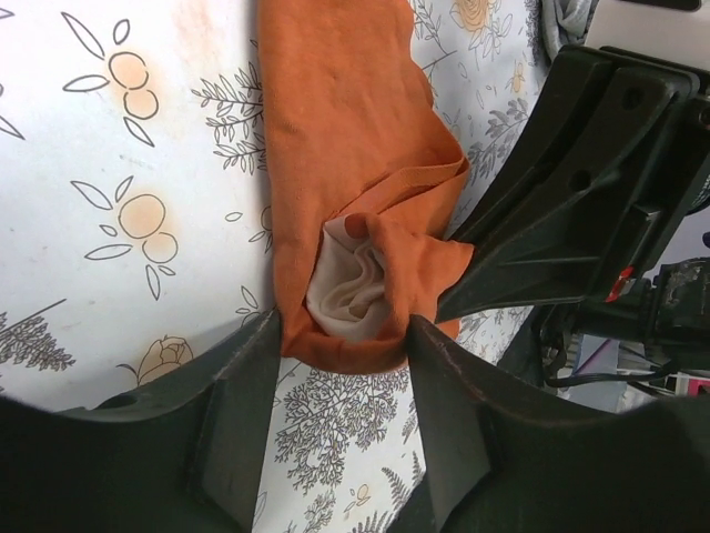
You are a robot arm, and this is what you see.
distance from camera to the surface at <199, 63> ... 12.3 centimeters
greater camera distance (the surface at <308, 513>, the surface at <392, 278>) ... The surface at <308, 513>
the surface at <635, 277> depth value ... 19.5 centimeters
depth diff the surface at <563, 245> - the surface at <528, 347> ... -16.4 centimeters
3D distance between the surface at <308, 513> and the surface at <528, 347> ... 24.8 centimeters
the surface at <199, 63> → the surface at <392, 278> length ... 8.7 centimeters
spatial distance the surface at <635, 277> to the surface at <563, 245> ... 3.6 centimeters
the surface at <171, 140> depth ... 11.9 centimeters
